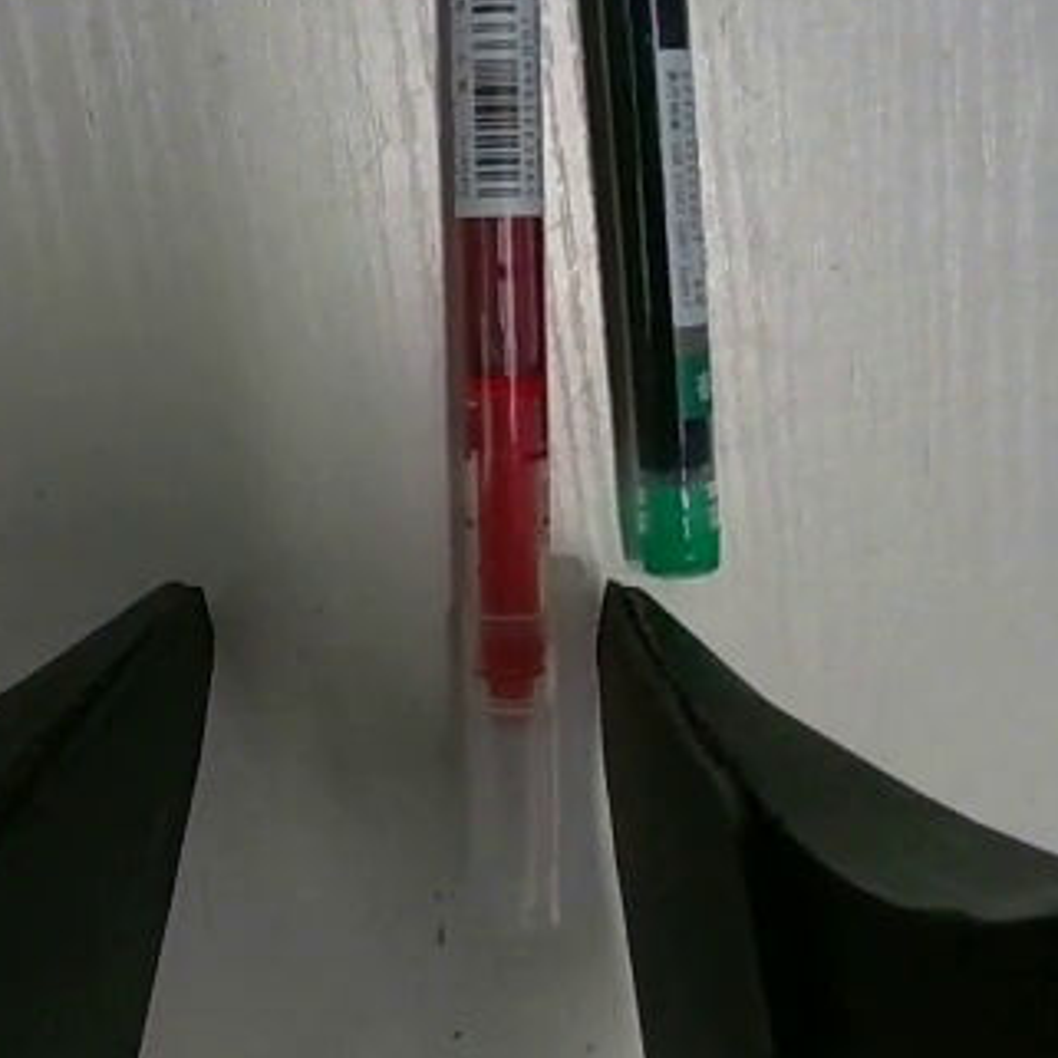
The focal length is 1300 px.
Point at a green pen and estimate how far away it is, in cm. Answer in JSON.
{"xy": [644, 126], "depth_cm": 14.1}
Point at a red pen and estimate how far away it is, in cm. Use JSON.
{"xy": [496, 159], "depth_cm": 14.1}
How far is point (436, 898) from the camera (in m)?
0.160
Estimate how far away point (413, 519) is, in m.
0.152
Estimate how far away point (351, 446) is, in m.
0.149
